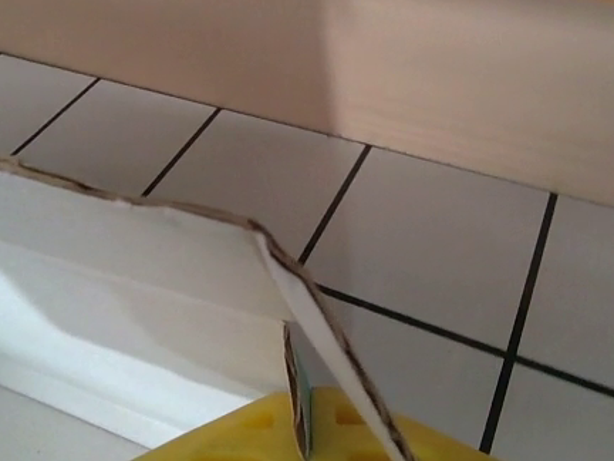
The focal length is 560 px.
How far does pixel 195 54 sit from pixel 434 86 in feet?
0.468

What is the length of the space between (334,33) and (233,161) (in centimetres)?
9.1

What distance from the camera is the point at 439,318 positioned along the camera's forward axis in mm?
245

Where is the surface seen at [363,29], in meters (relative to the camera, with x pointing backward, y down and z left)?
(-0.264, -0.095, -0.027)

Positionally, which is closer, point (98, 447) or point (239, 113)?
point (98, 447)

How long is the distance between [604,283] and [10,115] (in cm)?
36.0

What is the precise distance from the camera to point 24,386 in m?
0.227

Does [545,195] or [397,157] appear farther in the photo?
[397,157]

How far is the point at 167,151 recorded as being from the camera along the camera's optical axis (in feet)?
1.075

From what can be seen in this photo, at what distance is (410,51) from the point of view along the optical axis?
0.262m

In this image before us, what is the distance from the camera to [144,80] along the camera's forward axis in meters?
0.363

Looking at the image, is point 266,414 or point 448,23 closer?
point 266,414

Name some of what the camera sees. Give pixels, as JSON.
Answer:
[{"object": "white folded wall", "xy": [81, 255]}]

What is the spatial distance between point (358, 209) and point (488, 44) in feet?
0.322

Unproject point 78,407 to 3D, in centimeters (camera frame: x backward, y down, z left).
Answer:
(-21.7, 6.9, 8.9)

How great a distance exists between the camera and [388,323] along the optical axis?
0.802 ft

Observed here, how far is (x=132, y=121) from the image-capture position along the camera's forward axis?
0.348m

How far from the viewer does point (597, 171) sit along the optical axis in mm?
264
